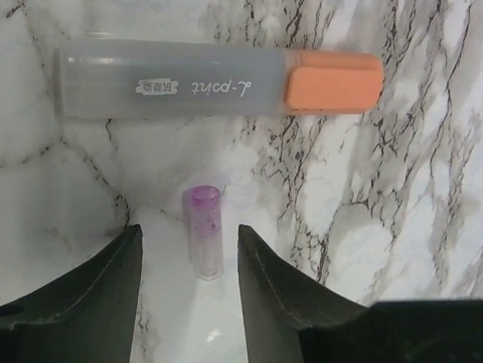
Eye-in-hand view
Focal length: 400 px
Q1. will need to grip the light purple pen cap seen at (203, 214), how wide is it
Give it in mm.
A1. 14

